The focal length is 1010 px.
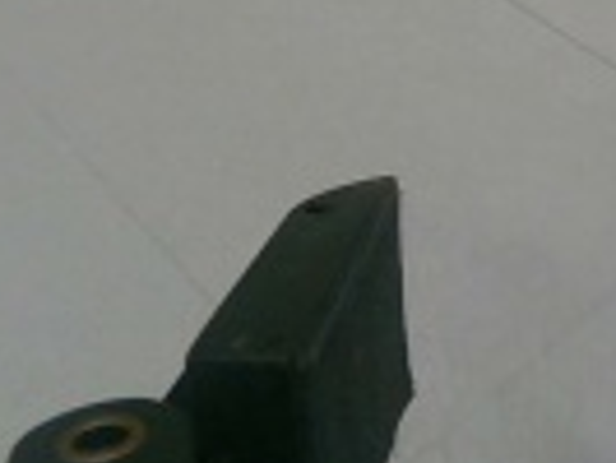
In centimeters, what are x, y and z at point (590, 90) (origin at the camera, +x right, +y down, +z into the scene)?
(5.7, -2.9, 19.8)

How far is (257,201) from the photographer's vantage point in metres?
0.197

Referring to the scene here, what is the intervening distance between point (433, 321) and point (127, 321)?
5.3cm

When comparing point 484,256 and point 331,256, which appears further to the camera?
point 484,256

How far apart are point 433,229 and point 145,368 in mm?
54

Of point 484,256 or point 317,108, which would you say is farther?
point 317,108

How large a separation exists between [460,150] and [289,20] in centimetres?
5.7

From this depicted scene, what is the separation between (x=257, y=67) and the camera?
22.1 centimetres

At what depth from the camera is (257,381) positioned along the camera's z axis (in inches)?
2.93

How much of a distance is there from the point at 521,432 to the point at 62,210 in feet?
0.323

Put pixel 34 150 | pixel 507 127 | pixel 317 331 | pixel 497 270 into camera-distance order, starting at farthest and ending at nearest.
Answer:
pixel 34 150, pixel 507 127, pixel 497 270, pixel 317 331

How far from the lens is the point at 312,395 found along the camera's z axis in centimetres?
7.4

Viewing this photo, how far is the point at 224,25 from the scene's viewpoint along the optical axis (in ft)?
0.760

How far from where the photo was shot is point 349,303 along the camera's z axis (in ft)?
0.272

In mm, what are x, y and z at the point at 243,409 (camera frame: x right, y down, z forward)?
(-4, 13, 75)

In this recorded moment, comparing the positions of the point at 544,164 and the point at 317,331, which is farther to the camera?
the point at 544,164

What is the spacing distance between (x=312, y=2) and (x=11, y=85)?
0.065 m

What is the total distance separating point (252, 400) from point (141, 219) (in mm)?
129

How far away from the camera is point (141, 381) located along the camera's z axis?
0.177 meters

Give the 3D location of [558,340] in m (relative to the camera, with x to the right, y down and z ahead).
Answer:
(0.041, 0.018, 0.164)

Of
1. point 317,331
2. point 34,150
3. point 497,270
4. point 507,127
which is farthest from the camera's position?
point 34,150

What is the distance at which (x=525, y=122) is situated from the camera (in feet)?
0.644

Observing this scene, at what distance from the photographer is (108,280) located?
0.632ft
